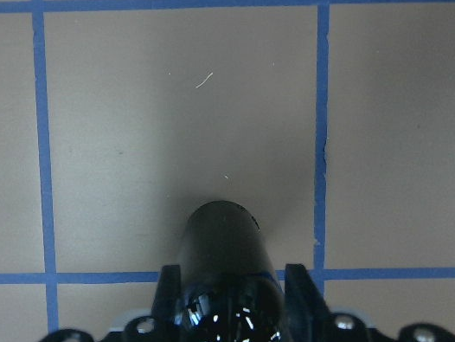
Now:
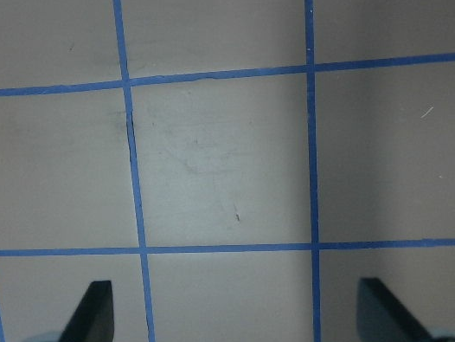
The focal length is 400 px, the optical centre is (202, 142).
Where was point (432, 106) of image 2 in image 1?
[211, 73]
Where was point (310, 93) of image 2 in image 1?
[37, 44]
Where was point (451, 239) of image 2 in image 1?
hidden
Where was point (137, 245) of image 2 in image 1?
out of view
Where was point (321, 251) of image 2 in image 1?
[59, 285]
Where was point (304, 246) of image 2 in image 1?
[34, 277]
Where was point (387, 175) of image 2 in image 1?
[152, 172]
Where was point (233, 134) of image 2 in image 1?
out of view
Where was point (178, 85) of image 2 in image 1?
out of view
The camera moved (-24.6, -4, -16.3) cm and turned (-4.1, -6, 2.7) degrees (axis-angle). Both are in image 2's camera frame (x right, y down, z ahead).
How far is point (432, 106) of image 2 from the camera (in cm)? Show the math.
Match in image 1: (211, 73)
Lens distortion: small
Corrected for the turn = (211, 73) rotated by (4.1, 6, -2.7) degrees = (250, 41)
Disparity in x = 250 - 432 = -182 px
Pixels from centre = 250 - 202 = 48 px
Depth = (focal length * move right - pixels from centre * move ahead) / disparity = (400 * (-24.6) - 48 * (-16.3)) / (-182) = (-9840 - (-782.4)) / (-182) = -9057.6 / (-182) = 49.8 cm
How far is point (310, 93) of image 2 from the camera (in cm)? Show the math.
Match in image 1: (37, 44)
Lens distortion: small
Corrected for the turn = (37, 44) rotated by (4.1, 6, -2.7) degrees = (77, 24)
Disparity in x = 77 - 310 = -233 px
Pixels from centre = 77 - 202 = -125 px
Depth = (focal length * move right - pixels from centre * move ahead) / disparity = (400 * (-24.6) - (-125) * (-16.3)) / (-233) = (-9840 - 2037.5) / (-233) = -11877.5 / (-233) = 51.0 cm
